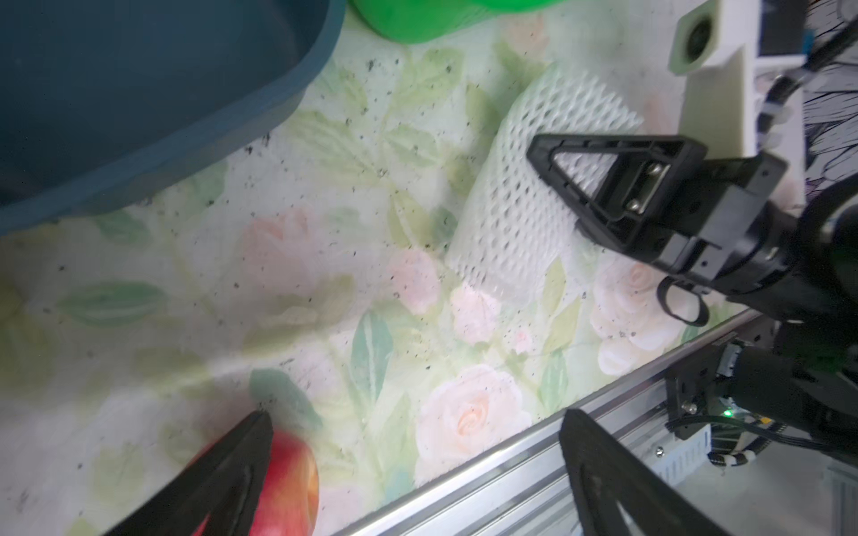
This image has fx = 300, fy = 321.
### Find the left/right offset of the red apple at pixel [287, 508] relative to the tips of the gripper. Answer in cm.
left: 5.6 cm

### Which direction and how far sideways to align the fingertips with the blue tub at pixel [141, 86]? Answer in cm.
left: 12.5 cm

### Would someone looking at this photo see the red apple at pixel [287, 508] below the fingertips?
yes

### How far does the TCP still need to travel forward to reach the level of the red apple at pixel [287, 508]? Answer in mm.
7 mm

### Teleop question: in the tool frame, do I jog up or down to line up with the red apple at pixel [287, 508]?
down

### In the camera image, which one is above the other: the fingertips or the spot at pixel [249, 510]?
the fingertips

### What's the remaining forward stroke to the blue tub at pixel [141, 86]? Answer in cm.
9.1 cm

